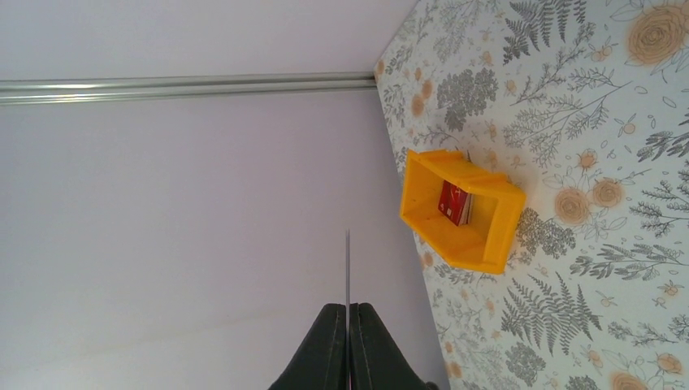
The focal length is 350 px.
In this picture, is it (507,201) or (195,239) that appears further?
(195,239)

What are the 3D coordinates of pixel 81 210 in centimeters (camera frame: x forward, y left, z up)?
(56.7, 43.4, -2.0)

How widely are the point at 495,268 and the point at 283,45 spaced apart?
0.51 metres

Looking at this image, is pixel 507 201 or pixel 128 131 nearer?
pixel 507 201

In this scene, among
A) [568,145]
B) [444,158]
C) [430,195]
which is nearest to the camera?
[568,145]

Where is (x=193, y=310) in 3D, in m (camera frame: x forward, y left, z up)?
(0.587, 0.257, -0.190)

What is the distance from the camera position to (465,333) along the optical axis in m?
0.59

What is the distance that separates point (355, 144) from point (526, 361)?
0.50m

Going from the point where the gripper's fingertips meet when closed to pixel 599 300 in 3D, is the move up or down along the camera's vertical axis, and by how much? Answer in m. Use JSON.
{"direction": "down", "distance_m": 0.074}

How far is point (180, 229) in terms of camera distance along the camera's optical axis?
60.8 cm

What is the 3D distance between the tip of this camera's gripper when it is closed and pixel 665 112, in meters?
0.35

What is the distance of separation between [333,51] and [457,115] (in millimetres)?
290

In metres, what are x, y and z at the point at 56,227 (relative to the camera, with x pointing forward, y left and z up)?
(0.552, 0.463, -0.046)

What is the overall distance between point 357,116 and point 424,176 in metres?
0.29

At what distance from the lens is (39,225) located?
545mm

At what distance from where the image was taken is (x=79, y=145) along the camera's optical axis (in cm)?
58.7

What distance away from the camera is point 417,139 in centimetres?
64.3

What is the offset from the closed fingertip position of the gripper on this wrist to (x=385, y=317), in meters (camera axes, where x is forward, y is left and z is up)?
(0.595, -0.076, -0.202)

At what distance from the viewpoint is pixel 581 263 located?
0.38 m

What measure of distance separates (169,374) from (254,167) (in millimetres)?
377

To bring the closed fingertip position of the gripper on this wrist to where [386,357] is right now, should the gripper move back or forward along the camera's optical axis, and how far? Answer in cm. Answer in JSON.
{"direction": "back", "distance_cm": 3.3}

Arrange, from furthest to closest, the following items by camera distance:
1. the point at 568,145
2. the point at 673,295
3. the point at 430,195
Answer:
the point at 430,195, the point at 568,145, the point at 673,295

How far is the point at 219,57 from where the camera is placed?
61.9 centimetres

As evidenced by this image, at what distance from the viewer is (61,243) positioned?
54.8 centimetres

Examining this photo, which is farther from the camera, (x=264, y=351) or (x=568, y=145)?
(x=264, y=351)

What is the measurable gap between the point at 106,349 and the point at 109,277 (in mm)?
110

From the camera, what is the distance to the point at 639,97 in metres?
0.31
